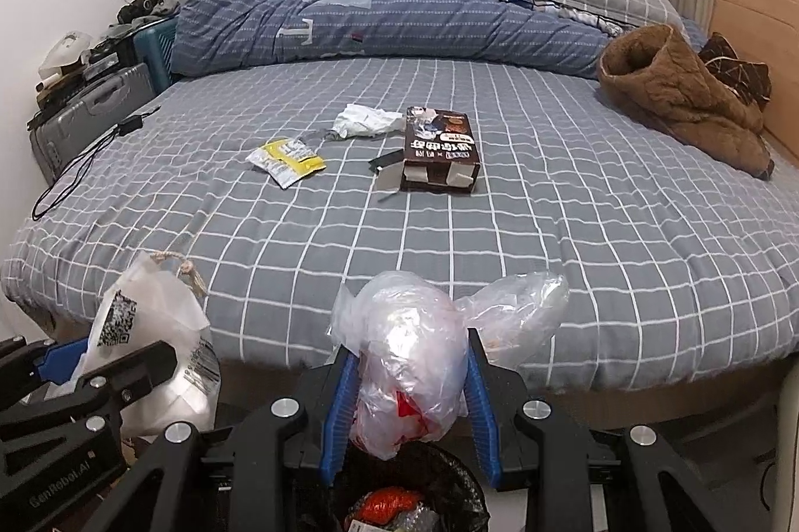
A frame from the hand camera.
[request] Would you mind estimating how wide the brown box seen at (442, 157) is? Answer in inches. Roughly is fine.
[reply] 4 in
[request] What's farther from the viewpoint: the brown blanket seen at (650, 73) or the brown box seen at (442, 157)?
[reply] the brown blanket
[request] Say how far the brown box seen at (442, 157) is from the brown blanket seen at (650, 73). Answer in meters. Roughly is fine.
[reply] 0.58 m
